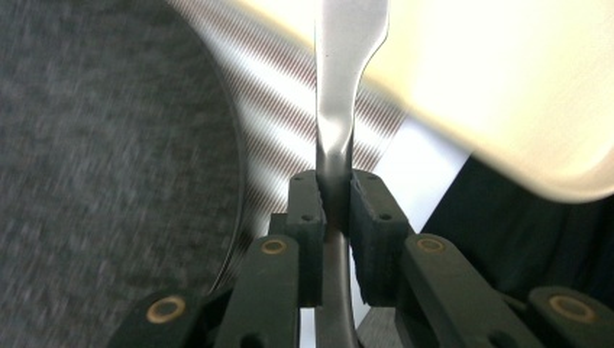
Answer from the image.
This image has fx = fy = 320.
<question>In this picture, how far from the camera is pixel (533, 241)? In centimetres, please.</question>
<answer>Around 15.6 centimetres</answer>
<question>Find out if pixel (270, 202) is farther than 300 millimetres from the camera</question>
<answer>No</answer>
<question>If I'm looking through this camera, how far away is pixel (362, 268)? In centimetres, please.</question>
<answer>Around 8.2 centimetres</answer>
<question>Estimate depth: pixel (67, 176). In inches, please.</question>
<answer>Around 6.6 inches</answer>
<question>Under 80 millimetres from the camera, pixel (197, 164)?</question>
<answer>No</answer>
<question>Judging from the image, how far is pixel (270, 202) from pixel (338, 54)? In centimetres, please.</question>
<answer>Around 9.7 centimetres</answer>
